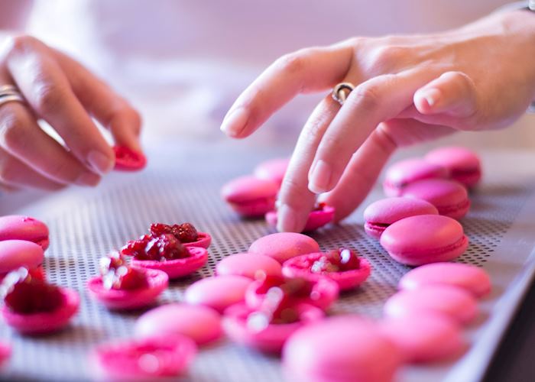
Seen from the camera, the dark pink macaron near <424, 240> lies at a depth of 0.565 m.
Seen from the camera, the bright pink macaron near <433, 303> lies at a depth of 0.486 m.
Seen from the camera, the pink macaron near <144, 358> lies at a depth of 0.448 m.
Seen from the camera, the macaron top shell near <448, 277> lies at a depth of 0.518 m.
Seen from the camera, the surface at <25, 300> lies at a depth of 0.498 m.
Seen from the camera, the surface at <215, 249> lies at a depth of 0.622 m.
